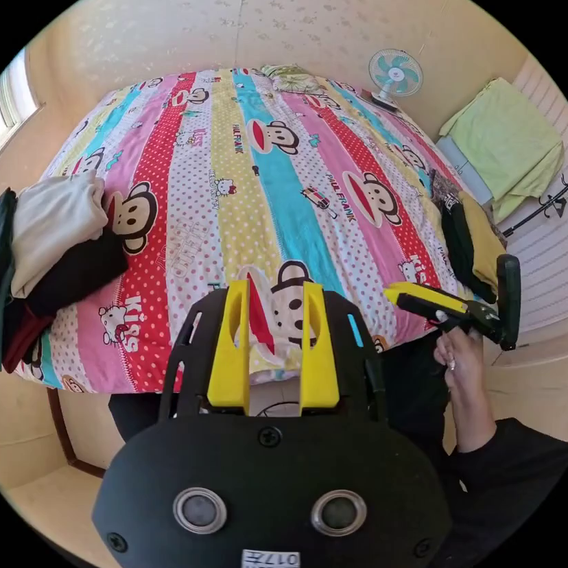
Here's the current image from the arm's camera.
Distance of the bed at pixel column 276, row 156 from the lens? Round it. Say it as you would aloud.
forty-five centimetres
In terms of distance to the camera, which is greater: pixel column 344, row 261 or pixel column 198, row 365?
pixel column 344, row 261
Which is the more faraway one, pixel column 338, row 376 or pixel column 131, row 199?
pixel column 131, row 199
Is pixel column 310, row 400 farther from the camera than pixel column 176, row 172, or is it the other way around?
pixel column 176, row 172
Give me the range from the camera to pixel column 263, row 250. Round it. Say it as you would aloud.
thirty-five centimetres
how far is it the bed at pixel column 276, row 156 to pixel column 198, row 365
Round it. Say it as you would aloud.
fifty-three centimetres
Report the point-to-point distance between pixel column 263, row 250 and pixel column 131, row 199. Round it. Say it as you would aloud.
thirty-four centimetres
